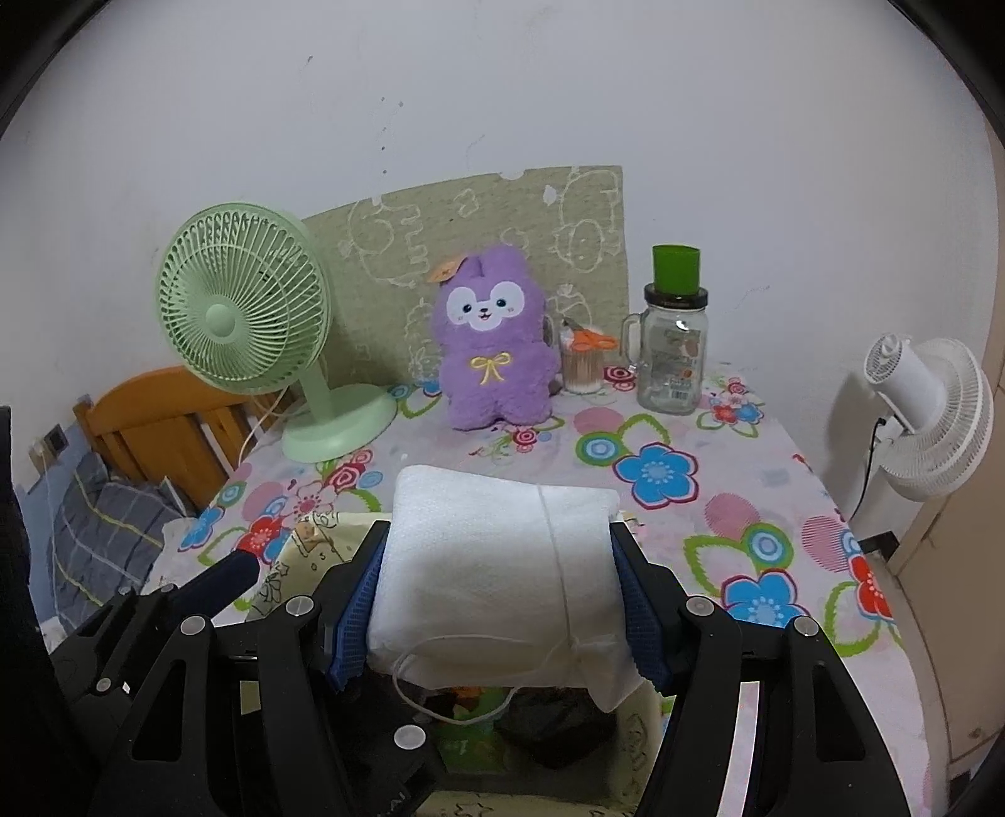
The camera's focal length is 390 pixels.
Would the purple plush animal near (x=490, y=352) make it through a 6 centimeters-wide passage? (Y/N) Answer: N
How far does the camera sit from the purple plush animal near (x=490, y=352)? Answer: 41.4 centimeters
